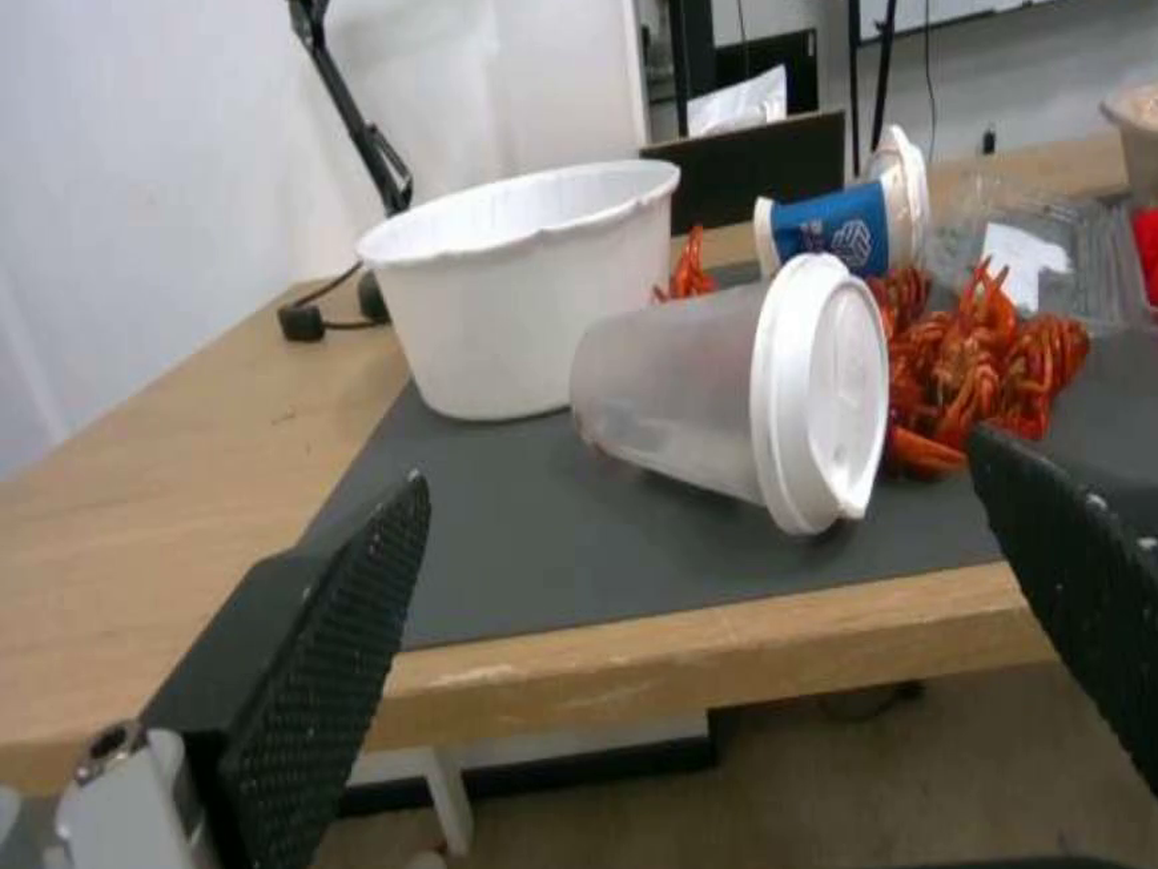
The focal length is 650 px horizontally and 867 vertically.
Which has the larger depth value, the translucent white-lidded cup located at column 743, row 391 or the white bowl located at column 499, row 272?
The white bowl

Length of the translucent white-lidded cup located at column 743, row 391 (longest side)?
5.2 inches

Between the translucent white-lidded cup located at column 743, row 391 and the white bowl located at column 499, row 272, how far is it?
7.0 inches

